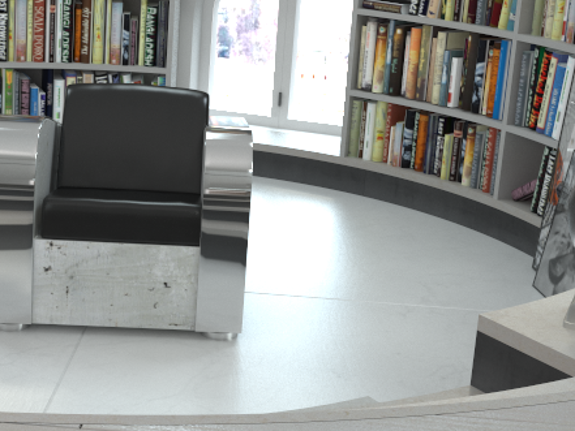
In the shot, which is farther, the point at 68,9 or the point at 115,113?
the point at 68,9

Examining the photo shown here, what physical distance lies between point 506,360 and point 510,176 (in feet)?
8.53

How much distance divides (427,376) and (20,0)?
3069mm

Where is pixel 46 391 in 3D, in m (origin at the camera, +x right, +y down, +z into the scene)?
(-0.68, 0.50, 3.27)

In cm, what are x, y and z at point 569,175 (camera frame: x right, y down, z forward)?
(106, -15, 438)

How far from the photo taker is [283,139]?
5.96 m

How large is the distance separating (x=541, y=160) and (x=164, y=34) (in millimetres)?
1972

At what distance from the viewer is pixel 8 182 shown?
11.6 feet

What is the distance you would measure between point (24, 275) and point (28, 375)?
0.37 meters

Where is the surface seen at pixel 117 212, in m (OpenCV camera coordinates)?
(-0.53, -0.01, 3.59)

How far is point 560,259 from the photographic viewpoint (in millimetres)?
4330

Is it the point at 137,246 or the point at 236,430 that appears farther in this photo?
the point at 137,246

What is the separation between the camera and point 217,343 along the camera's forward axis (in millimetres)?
3709

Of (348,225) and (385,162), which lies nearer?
(348,225)

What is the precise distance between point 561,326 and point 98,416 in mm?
1323

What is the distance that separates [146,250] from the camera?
11.9 ft

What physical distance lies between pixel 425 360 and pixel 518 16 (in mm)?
1820

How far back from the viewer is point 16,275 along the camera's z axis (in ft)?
11.8

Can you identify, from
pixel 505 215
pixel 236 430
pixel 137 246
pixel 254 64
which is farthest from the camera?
pixel 254 64

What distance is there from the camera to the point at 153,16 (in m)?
5.75

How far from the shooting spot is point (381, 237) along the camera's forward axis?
197 inches

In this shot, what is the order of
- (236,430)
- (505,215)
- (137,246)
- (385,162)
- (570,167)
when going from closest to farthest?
1. (236,430)
2. (137,246)
3. (570,167)
4. (505,215)
5. (385,162)

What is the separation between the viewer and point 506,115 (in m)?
4.98
